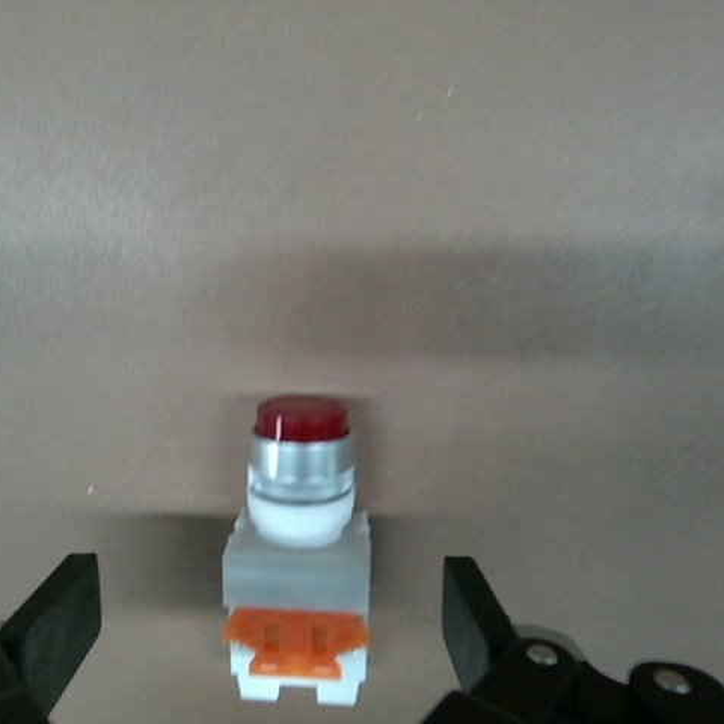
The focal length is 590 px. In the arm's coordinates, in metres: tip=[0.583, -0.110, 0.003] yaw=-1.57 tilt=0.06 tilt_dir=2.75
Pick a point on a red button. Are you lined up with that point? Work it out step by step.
Red button: pixel (299, 567)
Where the gripper would land: (271, 589)
Gap right in the image ≈ 0.009 m
Gap up in the image ≈ 0.015 m
Image right, in the arm's axes = (cos(yaw), sin(yaw)) = (cos(-1.57), sin(-1.57)) = (0.001, -1.000)
Image up, in the arm's axes = (-sin(yaw), cos(yaw)) = (1.000, 0.001)
Move = gap right × image right + gap up × image up = 0.009 × (0.001, -1.000) + 0.015 × (1.000, 0.001) = (0.015, -0.009) m
Target = tip + move = (0.583, -0.110) + (0.015, -0.009) = (0.598, -0.119) m
Length of the move = √(0.015² + (-0.009)²) = 0.017 m
Lined up (within 0.02 m)? 0.017 < 0.02, so yes
